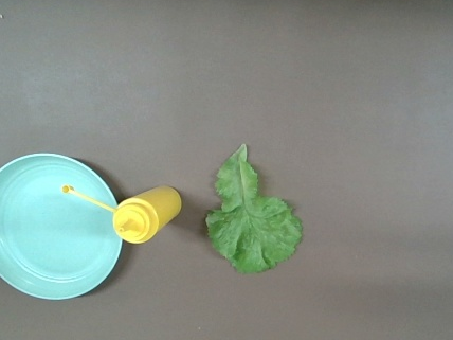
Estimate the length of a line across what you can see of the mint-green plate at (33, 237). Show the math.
Actual size: about 19.7 cm
Edge pixels: (37, 154), (58, 299)
Size in pixels = sqrt((58 - 37)^2 + (299 - 154)^2) = 147 px
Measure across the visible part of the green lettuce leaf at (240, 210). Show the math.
Actual size: about 14.1 cm
Edge pixels: (217, 179), (278, 262)
Size in pixels = sqrt((278 - 217)^2 + (262 - 179)^2) = 103 px
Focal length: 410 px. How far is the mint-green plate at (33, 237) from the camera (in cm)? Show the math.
Distance from the camera = focal length * actual size / size in pixels = 410 * 19.7 / 147 = 54.9 cm
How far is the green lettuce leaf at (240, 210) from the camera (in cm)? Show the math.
Distance from the camera = focal length * actual size / size in pixels = 410 * 14.1 / 103 = 56.1 cm
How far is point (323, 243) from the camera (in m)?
0.56
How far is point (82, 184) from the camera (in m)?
0.55
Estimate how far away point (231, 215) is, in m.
0.55
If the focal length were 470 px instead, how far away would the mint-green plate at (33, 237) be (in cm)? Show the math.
Distance from the camera = focal length * actual size / size in pixels = 470 * 19.7 / 147 = 63.0 cm
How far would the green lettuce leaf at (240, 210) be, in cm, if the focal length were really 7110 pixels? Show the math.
Distance from the camera = focal length * actual size / size in pixels = 7110 * 14.1 / 103 = 973.3 cm
